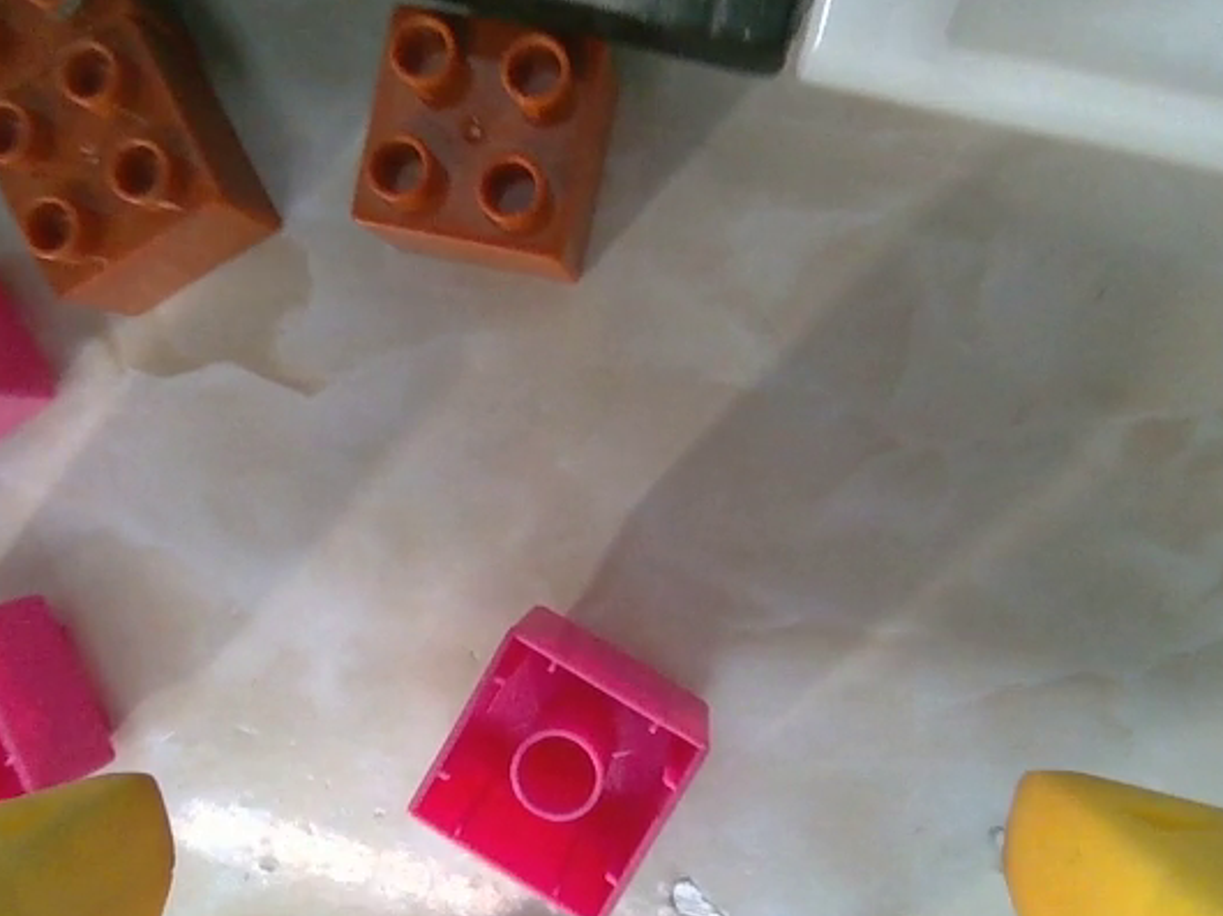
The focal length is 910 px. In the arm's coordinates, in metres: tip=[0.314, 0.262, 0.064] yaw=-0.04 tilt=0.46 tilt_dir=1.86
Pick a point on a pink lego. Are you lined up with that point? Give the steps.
Pink lego: pixel (559, 767)
Spot straight below the gripper: (628, 720)
Gap right in the picture ≈ -0.010 m
Gap up in the picture ≈ -0.006 m
Picture right, in the arm's axes = (cos(yaw), sin(yaw)) = (cos(-0.04), sin(-0.04)) = (0.999, -0.040)
Picture up, in the arm's axes = (-sin(yaw), cos(yaw)) = (0.040, 0.999)
Move = gap right · picture right + gap up · picture up = -0.010 · (0.999, -0.040) + (-0.006) · (0.040, 0.999) = (-0.010, -0.006) m
New position = tip + move = (0.314, 0.262) + (-0.010, -0.006) = (0.304, 0.256) m
Distance to move = √((-0.010)² + (-0.006)²) = 0.012 m
Lined up (within 0.02 m)? 0.012 < 0.02, so yes
